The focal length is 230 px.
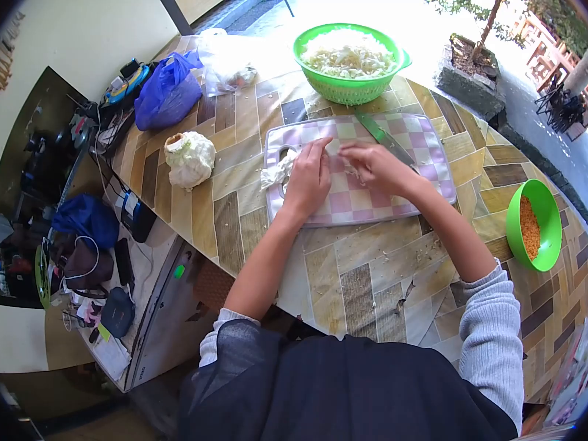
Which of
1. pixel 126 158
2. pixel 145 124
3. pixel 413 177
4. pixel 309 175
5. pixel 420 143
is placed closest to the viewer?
pixel 413 177

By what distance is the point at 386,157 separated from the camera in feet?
1.021

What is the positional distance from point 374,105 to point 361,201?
0.234 metres

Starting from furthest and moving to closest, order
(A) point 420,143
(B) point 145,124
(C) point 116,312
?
(C) point 116,312, (B) point 145,124, (A) point 420,143

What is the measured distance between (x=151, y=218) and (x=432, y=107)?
0.880m

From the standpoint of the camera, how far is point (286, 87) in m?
0.478

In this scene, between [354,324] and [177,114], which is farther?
[177,114]

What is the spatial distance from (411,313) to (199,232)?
0.426 m

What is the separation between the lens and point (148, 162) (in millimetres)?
488

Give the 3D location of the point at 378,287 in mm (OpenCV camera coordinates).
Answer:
(143, 115, 354)

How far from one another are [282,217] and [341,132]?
0.682 ft

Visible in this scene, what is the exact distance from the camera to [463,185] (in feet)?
1.199

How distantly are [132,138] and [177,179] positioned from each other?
12.95 inches

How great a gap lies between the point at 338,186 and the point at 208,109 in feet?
1.250

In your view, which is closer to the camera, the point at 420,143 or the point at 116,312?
the point at 420,143

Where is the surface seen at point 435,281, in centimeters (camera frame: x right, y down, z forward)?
(25.4, 11.3, 34.1)

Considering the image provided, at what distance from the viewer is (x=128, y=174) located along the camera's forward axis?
49.6cm

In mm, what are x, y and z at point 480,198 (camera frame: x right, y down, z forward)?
(392, -43, 355)

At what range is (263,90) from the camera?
19.15 inches

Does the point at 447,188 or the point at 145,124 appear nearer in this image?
the point at 447,188

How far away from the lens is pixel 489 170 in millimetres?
366

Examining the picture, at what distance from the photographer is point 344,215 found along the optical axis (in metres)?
0.378

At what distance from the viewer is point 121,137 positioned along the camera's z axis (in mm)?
540
